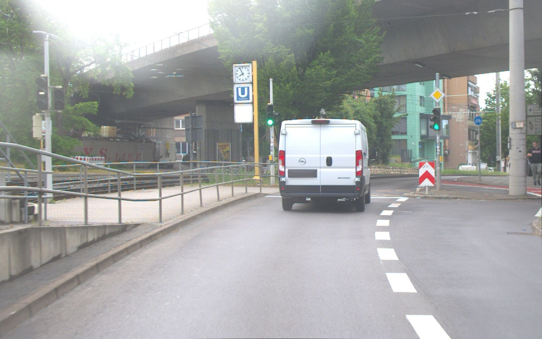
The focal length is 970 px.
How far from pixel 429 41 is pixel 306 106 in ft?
41.0

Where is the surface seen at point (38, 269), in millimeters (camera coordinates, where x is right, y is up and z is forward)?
(-2526, -1122, 10578)

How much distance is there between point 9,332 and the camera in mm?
7640

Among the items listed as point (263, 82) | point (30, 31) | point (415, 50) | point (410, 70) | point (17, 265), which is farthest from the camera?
point (30, 31)

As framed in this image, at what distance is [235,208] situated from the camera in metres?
24.2

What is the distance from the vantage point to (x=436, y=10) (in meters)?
49.6

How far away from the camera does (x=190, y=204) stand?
23569 mm

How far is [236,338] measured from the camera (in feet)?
25.7

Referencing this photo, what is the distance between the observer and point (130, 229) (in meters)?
15.9

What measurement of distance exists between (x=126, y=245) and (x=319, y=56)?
27.9m

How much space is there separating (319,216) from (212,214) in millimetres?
2415

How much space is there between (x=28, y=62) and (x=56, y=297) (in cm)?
6046

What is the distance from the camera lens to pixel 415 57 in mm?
53028

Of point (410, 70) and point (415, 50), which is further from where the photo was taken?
point (410, 70)

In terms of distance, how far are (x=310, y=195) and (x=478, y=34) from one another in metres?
28.3

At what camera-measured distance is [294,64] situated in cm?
3813

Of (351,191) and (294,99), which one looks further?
(294,99)

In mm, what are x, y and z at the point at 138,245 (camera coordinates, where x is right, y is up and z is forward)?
(-1880, -1133, 13914)

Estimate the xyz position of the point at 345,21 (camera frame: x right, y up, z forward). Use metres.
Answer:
(3.11, 5.89, 39.69)

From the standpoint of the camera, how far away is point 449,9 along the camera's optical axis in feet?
161

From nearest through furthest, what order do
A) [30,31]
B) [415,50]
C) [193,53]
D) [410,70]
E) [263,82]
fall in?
[263,82], [415,50], [410,70], [30,31], [193,53]

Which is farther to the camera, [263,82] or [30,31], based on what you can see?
[30,31]

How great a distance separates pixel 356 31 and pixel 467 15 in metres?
10.6
